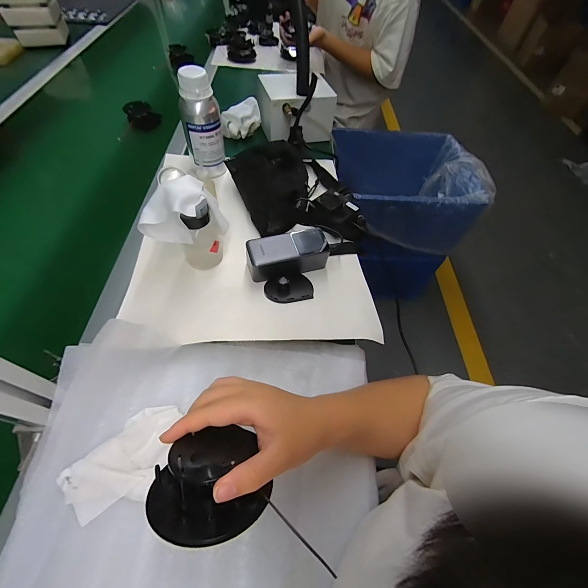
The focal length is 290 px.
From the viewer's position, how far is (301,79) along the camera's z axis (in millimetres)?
620

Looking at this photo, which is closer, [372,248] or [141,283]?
[141,283]

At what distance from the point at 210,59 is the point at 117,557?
4.042 ft

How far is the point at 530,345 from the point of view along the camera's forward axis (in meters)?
1.39

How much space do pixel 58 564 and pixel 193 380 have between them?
195 mm

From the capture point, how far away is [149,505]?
22.0 cm

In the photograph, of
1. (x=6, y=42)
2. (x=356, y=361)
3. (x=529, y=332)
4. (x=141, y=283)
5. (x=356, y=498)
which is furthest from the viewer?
(x=529, y=332)

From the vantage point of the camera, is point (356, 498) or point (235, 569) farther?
point (356, 498)

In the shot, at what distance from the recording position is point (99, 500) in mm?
291

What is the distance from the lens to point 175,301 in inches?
17.63

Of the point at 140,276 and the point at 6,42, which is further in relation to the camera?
the point at 6,42

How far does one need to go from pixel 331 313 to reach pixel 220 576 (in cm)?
31.8

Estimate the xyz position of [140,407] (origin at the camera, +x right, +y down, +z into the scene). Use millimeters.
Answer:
(-182, 135, 343)

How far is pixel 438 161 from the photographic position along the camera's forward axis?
3.875 feet

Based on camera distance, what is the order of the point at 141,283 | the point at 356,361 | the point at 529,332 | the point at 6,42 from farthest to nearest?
the point at 529,332 > the point at 6,42 > the point at 141,283 > the point at 356,361

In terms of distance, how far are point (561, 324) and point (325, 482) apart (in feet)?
5.05

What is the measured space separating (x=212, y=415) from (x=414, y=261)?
3.362ft

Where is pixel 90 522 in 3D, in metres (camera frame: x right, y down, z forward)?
(-0.201, 0.225, 0.285)

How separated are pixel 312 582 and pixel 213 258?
1.383ft

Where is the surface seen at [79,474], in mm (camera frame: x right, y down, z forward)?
(-222, 188, 300)

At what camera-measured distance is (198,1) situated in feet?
6.36

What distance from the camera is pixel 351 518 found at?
1.014 ft

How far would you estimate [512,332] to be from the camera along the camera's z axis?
1.44 meters
